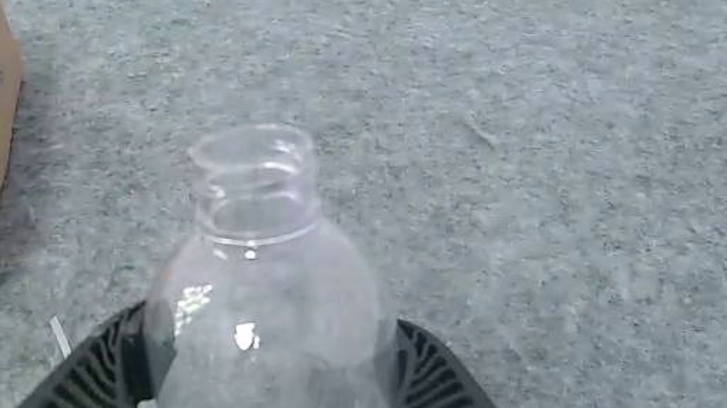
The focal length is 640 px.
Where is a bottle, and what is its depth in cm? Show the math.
Location: (269, 336)
Edges: (145, 333), (396, 333)
Size in the image = 396 - 145 = 251 px
Actual size ≈ 4.6 cm
Distance from the camera = focal length · actual size / size in the image = 640 · 4.6 / 251 = 11.7 cm
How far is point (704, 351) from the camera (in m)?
0.260
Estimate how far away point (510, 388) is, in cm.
24.8
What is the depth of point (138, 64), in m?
0.379
